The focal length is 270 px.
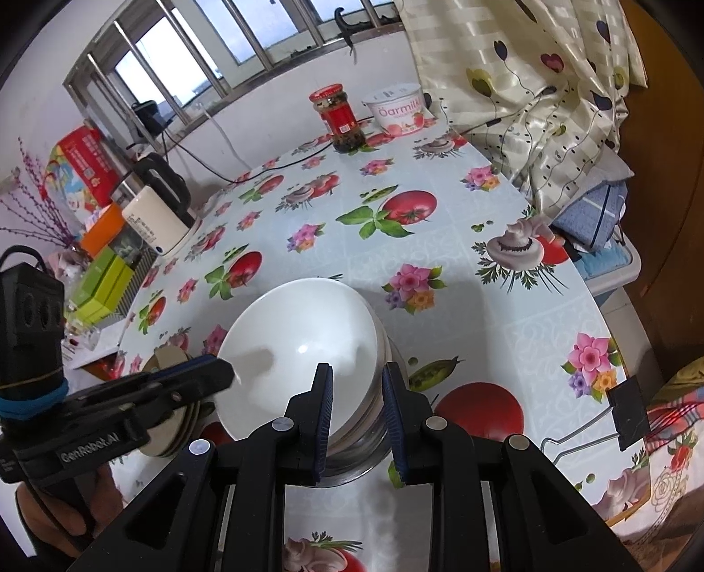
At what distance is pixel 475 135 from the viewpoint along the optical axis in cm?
48.0

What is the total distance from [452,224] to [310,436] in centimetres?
26.2

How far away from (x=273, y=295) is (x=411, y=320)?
117mm

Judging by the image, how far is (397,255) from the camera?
0.918ft

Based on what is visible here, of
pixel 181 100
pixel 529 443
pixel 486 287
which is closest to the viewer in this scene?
pixel 529 443

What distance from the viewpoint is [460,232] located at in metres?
0.265

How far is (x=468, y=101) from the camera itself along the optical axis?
45.4cm

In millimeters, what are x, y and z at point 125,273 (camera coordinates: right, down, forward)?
(-630, -44, 570)

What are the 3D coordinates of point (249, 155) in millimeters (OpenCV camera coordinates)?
(-287, -369, 671)

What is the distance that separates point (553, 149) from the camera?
1.150 feet

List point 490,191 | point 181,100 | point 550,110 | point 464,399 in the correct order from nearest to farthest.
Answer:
point 464,399 → point 490,191 → point 550,110 → point 181,100

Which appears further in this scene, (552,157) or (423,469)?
(552,157)

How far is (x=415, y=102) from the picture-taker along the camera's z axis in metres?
0.406

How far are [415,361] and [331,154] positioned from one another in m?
0.467

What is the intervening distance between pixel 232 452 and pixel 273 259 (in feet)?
1.044

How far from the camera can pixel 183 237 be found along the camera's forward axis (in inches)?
22.13

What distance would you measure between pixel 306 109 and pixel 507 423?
2.403ft

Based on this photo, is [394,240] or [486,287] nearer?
[486,287]

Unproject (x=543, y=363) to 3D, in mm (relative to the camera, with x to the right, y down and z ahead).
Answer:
(143, 56, 161)

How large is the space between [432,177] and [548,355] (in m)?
0.268

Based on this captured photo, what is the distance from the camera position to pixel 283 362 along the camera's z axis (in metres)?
0.179

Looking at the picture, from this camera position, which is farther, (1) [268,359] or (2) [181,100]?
(2) [181,100]

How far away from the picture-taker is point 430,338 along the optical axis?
8.36 inches
